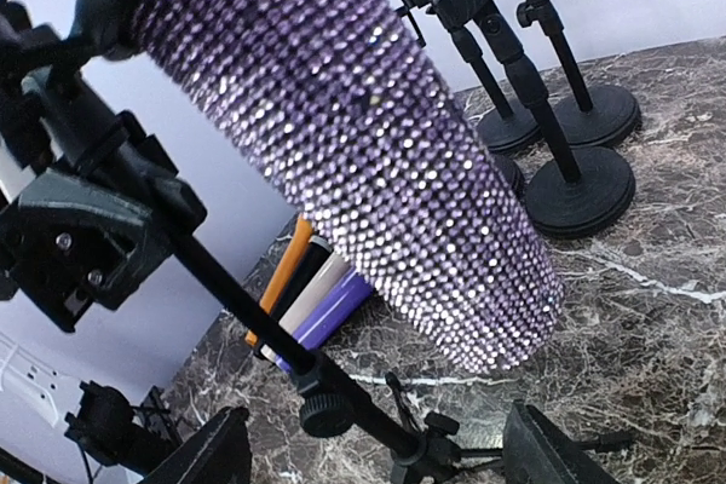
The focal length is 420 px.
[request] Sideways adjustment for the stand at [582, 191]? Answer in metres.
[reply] Probably 0.180 metres to the right.
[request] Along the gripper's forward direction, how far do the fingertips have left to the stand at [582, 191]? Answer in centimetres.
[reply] The stand at [582, 191] is 25.0 centimetres ahead.
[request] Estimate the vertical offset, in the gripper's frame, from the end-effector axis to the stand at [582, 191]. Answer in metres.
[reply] You'd move 0.034 metres down.
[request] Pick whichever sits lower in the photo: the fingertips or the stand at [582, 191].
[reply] In the photo, the fingertips appear lower than the stand at [582, 191].
